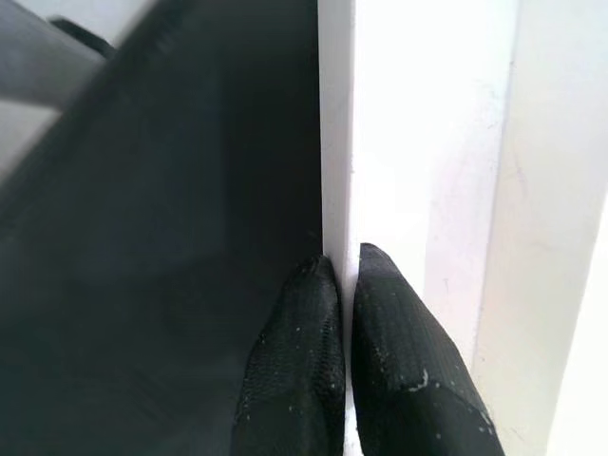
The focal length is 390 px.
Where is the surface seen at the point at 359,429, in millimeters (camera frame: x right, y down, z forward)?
(10, 37, 69)

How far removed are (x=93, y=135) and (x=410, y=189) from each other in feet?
0.39

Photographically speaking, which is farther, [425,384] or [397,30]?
[397,30]

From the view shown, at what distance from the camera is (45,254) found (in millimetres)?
150

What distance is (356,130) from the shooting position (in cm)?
7.3

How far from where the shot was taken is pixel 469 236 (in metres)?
0.15

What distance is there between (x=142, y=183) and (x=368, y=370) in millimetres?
120

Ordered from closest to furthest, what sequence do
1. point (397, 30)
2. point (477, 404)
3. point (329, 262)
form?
1. point (477, 404)
2. point (329, 262)
3. point (397, 30)

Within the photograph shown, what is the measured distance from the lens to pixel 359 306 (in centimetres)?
7.4

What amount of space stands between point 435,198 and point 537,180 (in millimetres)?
39

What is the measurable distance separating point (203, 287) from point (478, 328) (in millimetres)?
118

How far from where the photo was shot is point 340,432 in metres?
0.06

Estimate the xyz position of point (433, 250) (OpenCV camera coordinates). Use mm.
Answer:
(51, 10, 149)

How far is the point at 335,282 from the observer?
3.26 inches

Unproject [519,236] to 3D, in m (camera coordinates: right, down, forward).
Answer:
(0.085, 0.005, 0.149)

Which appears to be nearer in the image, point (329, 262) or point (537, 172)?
point (329, 262)

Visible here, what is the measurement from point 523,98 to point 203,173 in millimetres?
129

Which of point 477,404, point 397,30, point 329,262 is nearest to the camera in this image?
point 477,404

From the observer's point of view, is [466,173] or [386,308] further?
[466,173]

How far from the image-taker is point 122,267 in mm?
154

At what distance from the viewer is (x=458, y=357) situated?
63 millimetres

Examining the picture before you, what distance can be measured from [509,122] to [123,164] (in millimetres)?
152

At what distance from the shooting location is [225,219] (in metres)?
0.15
